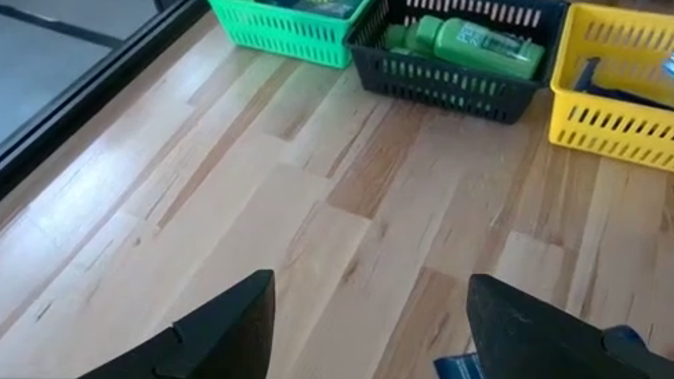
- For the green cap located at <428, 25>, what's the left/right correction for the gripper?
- 2.7 in to the right to line up with the green cap located at <428, 25>.
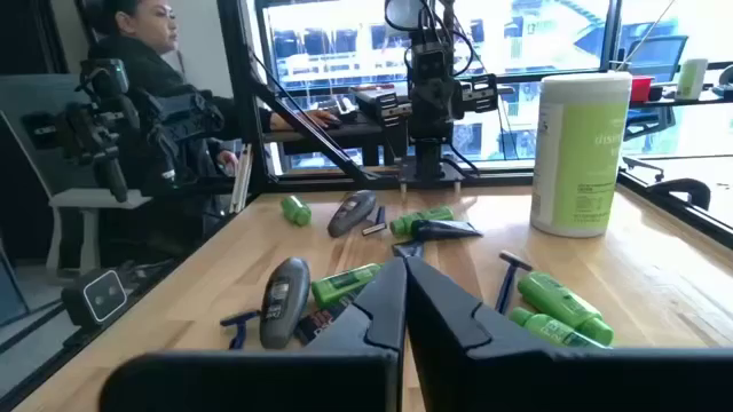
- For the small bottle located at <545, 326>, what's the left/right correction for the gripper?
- 5.3 in to the right to line up with the small bottle located at <545, 326>.
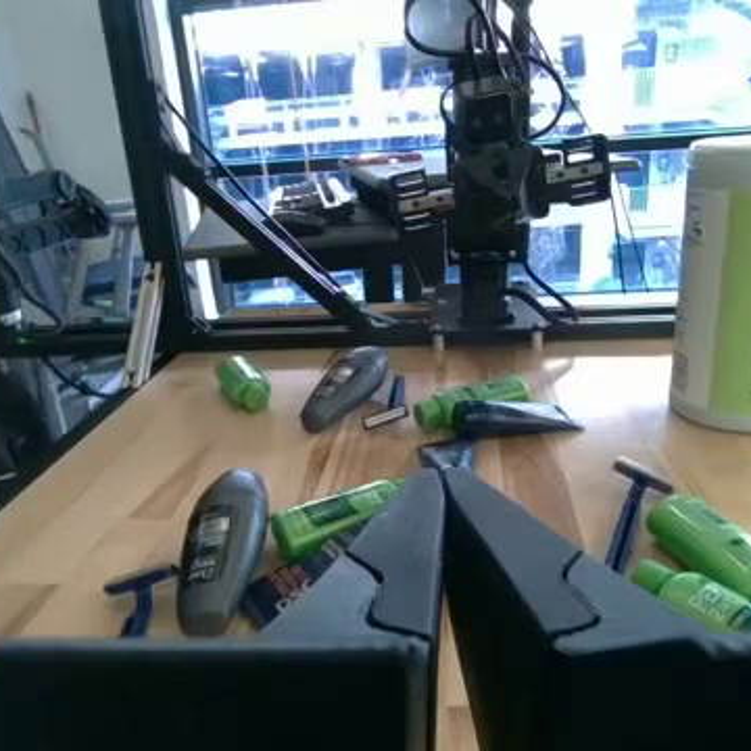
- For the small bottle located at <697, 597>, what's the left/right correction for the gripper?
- 5.3 in to the right to line up with the small bottle located at <697, 597>.
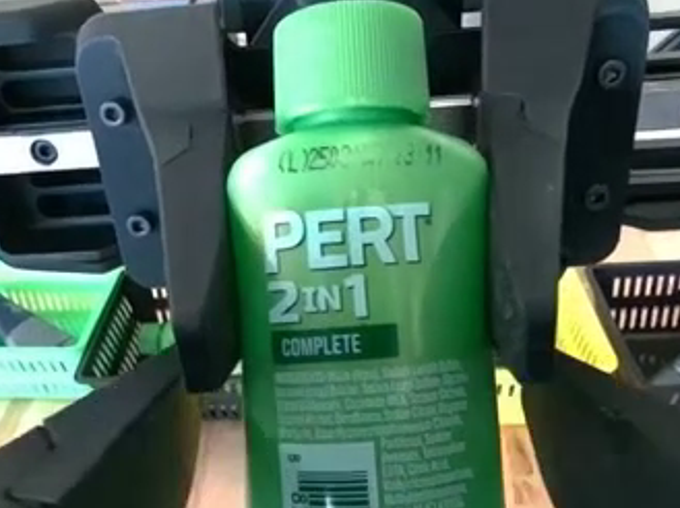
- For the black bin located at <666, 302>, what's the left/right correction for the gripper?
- 9.0 in to the right to line up with the black bin located at <666, 302>.
